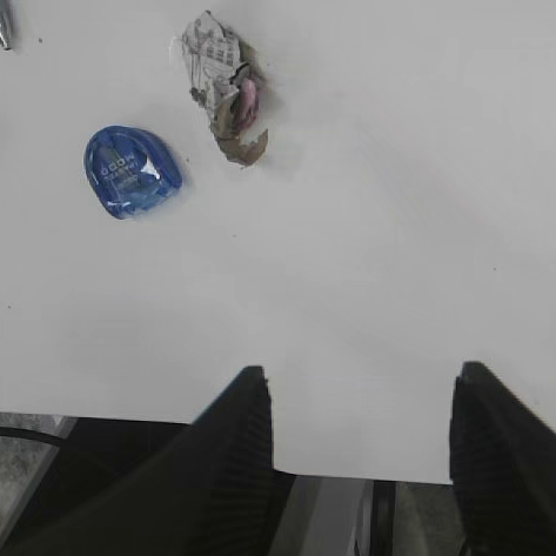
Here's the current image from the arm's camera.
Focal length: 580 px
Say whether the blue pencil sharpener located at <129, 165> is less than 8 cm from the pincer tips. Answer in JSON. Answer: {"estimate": false}
